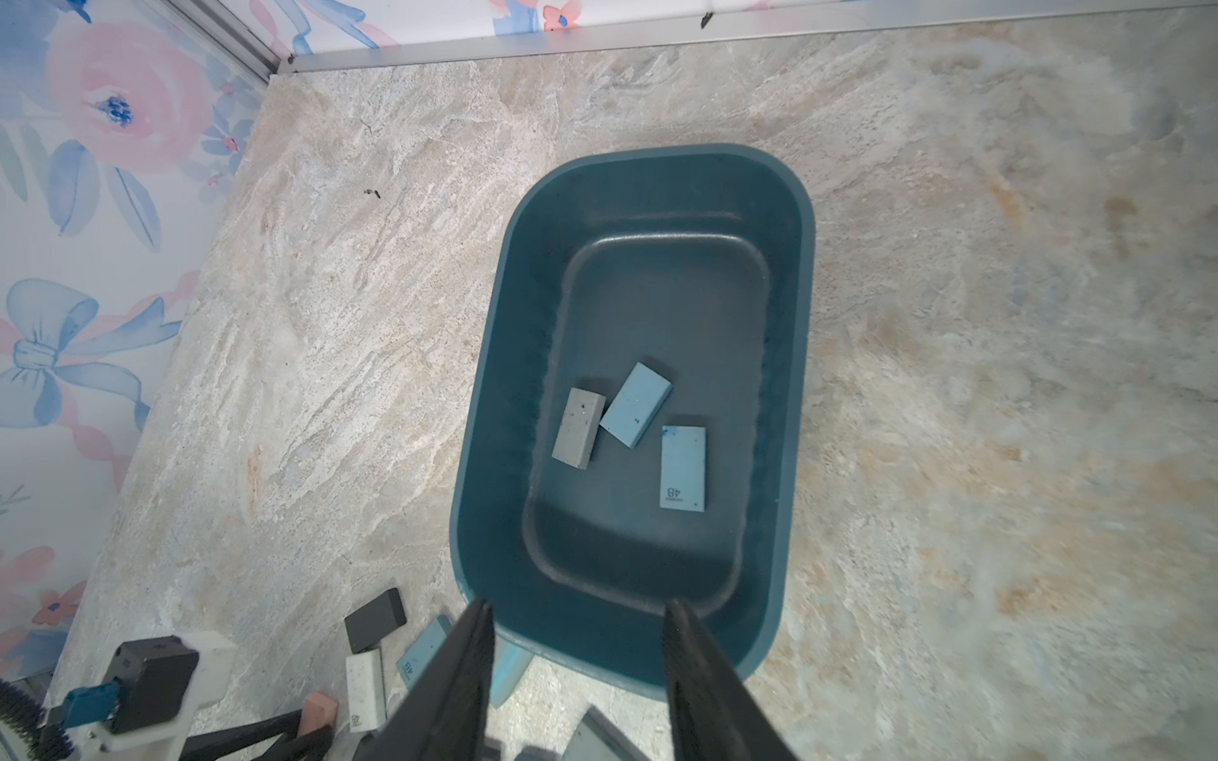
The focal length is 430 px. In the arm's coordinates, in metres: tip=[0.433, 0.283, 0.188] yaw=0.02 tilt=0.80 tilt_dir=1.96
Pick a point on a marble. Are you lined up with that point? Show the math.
Marble: at (1000, 609)
Spot straight below the gripper: (683, 552)
Gap right in the picture ≈ 0.142 m
Gap up in the picture ≈ -0.018 m
Picture right, in the arm's axes = (cos(yaw), sin(yaw)) = (cos(0.02), sin(0.02)) = (1.000, 0.020)
Picture up, in the arm's axes = (-sin(yaw), cos(yaw)) = (-0.020, 1.000)
Move = gap right × picture right + gap up × picture up = 0.142 × (1.000, 0.020) + (-0.018) × (-0.020, 1.000) = (0.142, -0.015) m
Goal = tip + move = (0.433, 0.283) + (0.142, -0.015) = (0.575, 0.268) m
Distance to move = √(0.142² + (-0.015)²) = 0.143 m
Lined up (within 0.02 m)? 0.143 ≥ 0.02, so no
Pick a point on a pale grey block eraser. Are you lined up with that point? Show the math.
Pale grey block eraser: at (581, 416)
Spot straight below the gripper: (683, 552)
Gap right in the picture ≈ -0.058 m
Gap up in the picture ≈ 0.074 m
Picture right, in the arm's axes = (cos(yaw), sin(yaw)) = (cos(0.02), sin(0.02)) = (1.000, 0.020)
Picture up, in the arm's axes = (-sin(yaw), cos(yaw)) = (-0.020, 1.000)
Move = gap right × picture right + gap up × picture up = -0.058 × (1.000, 0.020) + 0.074 × (-0.020, 1.000) = (-0.059, 0.073) m
Goal = tip + move = (0.433, 0.283) + (-0.059, 0.073) = (0.374, 0.356) m
Distance to move = √((-0.059)² + 0.073²) = 0.094 m
Lined up (within 0.02 m)? 0.094 ≥ 0.02, so no
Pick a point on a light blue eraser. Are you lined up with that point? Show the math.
Light blue eraser: at (644, 389)
Spot straight below the gripper: (683, 552)
Gap right in the picture ≈ -0.017 m
Gap up in the picture ≈ 0.086 m
Picture right, in the arm's axes = (cos(yaw), sin(yaw)) = (cos(0.02), sin(0.02)) = (1.000, 0.020)
Picture up, in the arm's axes = (-sin(yaw), cos(yaw)) = (-0.020, 1.000)
Move = gap right × picture right + gap up × picture up = -0.017 × (1.000, 0.020) + 0.086 × (-0.020, 1.000) = (-0.019, 0.086) m
Goal = tip + move = (0.433, 0.283) + (-0.019, 0.086) = (0.414, 0.369) m
Distance to move = √((-0.019)² + 0.086²) = 0.088 m
Lined up (within 0.02 m)? 0.088 ≥ 0.02, so no
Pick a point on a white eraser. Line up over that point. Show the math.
White eraser: at (365, 685)
Spot straight below the gripper: (683, 552)
Gap right in the picture ≈ -0.220 m
Gap up in the picture ≈ -0.090 m
Picture right, in the arm's axes = (cos(yaw), sin(yaw)) = (cos(0.02), sin(0.02)) = (1.000, 0.020)
Picture up, in the arm's axes = (-sin(yaw), cos(yaw)) = (-0.020, 1.000)
Move = gap right × picture right + gap up × picture up = -0.220 × (1.000, 0.020) + (-0.090) × (-0.020, 1.000) = (-0.218, -0.094) m
Goal = tip + move = (0.433, 0.283) + (-0.218, -0.094) = (0.215, 0.189) m
Distance to move = √((-0.218)² + (-0.094)²) = 0.237 m
Lined up already (within 0.02 m)? 0.237 ≥ 0.02, so no
